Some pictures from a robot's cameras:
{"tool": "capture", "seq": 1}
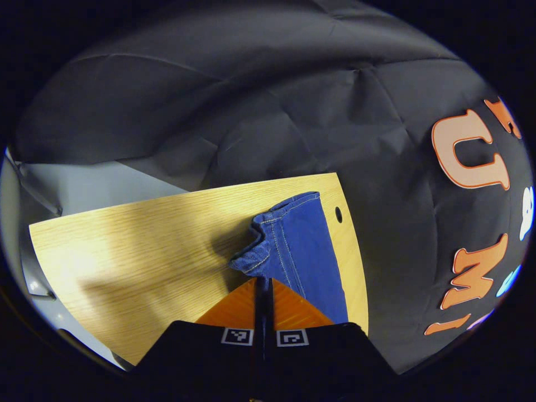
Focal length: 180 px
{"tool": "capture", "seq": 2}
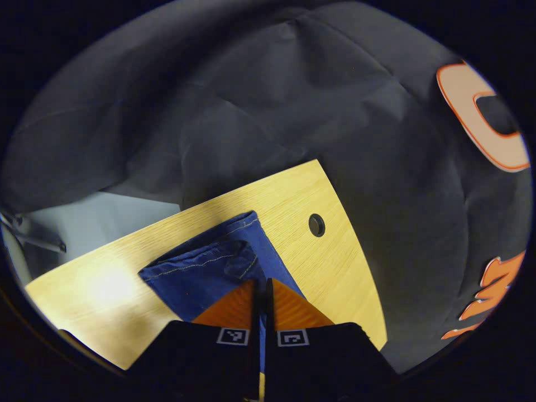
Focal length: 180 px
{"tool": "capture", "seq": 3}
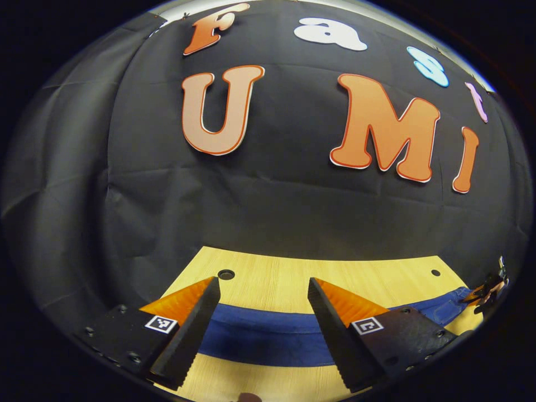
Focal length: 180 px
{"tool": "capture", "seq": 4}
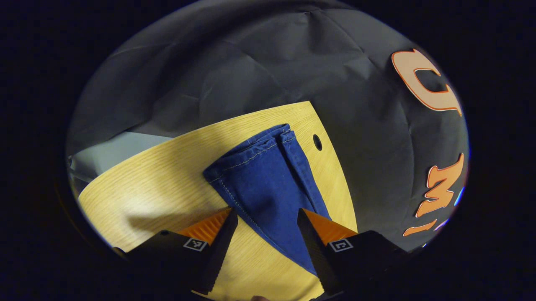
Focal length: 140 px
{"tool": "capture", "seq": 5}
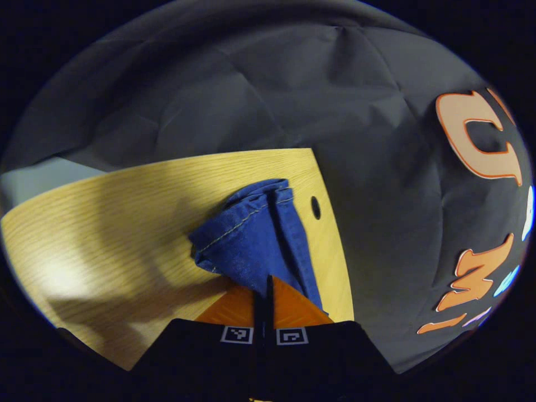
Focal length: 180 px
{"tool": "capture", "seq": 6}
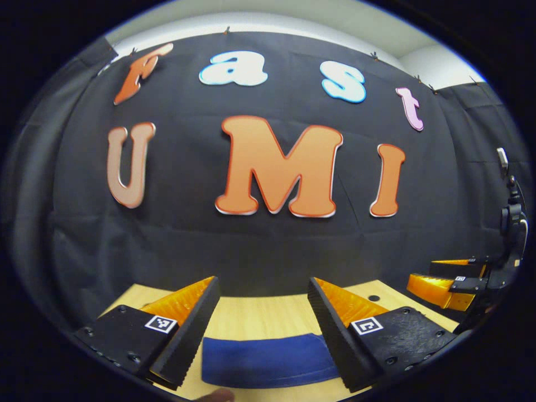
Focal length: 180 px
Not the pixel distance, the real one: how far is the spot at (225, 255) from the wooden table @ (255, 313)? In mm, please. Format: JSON {"value_mm": 257}
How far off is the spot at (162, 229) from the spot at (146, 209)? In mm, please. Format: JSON {"value_mm": 89}
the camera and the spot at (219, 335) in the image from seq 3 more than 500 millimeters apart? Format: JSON {"value": false}
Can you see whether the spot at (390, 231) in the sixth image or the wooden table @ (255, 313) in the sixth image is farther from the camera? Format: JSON {"value": "spot at (390, 231) in the sixth image"}
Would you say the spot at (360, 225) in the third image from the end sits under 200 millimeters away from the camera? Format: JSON {"value": false}
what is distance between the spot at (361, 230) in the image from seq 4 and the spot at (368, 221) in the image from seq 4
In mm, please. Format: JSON {"value_mm": 94}
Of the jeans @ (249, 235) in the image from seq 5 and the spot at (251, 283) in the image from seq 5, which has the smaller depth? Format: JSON {"value": "spot at (251, 283) in the image from seq 5"}
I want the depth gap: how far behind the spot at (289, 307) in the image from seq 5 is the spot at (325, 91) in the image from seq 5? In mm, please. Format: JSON {"value_mm": 231}
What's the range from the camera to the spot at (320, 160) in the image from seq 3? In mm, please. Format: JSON {"value_mm": 408}
